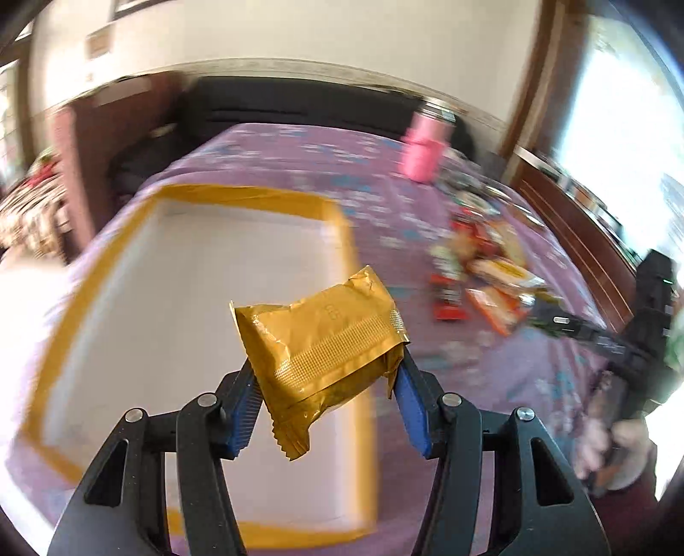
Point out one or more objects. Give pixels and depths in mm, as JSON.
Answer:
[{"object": "gold foil snack packet", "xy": [321, 342], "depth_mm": 96}, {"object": "shallow box", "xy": [180, 300], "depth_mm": 207}, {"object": "purple flowered cloth", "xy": [299, 163], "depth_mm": 461}, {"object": "pink bottle", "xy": [421, 150], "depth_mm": 454}]

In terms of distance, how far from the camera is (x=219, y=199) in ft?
0.937

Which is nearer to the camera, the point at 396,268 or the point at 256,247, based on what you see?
the point at 256,247

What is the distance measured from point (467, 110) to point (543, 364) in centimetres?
186.8

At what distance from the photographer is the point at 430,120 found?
0.414m

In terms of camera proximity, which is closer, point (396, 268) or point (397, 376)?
point (397, 376)

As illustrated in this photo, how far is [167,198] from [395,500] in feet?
1.232

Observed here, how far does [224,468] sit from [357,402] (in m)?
0.096

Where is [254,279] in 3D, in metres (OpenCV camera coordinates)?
(-0.070, -0.001, 0.241)

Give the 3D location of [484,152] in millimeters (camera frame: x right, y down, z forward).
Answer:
(1148, -947, 1536)

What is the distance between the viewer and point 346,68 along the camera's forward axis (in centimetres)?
125.5

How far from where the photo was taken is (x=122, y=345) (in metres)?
0.160

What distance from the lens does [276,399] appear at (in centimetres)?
9.0

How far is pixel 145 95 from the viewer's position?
2.912 ft

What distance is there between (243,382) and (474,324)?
257mm

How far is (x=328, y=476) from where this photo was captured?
0.440 ft

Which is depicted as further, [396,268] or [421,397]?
[396,268]

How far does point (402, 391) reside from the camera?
0.299 feet
